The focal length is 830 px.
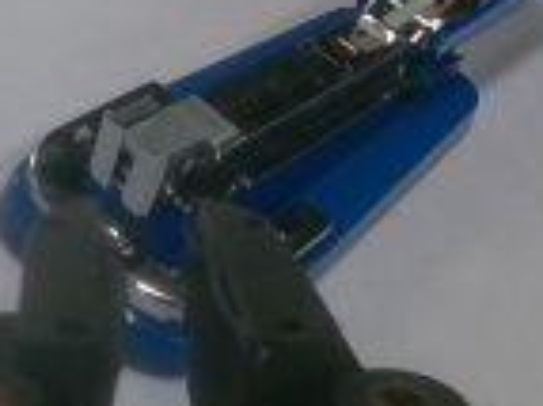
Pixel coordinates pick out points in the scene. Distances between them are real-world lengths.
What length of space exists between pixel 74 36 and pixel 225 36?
0.045 metres

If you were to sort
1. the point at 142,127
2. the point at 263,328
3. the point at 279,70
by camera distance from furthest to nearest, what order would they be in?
the point at 279,70, the point at 142,127, the point at 263,328

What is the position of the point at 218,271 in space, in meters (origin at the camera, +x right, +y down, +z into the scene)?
(-0.006, 0.008, 0.093)

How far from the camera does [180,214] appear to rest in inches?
5.98

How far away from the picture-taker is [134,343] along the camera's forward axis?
15.4 cm

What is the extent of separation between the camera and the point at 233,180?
0.164 meters

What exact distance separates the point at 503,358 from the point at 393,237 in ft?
0.116

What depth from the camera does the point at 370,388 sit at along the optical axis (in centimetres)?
7.6

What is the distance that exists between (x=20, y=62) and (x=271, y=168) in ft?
0.246

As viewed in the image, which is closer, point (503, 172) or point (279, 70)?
point (279, 70)

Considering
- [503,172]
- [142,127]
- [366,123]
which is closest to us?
[142,127]

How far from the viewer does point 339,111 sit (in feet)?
0.630

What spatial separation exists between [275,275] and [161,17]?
157 millimetres

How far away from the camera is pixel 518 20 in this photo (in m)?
0.294

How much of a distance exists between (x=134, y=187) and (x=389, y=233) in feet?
0.260

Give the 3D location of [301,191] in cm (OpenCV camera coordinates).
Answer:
(0.6, -0.2, 18.8)

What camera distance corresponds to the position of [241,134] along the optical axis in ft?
0.535

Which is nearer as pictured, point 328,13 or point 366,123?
point 366,123

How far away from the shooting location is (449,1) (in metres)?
0.224

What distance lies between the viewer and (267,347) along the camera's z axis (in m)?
0.079

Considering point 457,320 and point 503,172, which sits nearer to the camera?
point 457,320

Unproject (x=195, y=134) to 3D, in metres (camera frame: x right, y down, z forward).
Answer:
(-0.014, -0.013, 0.154)
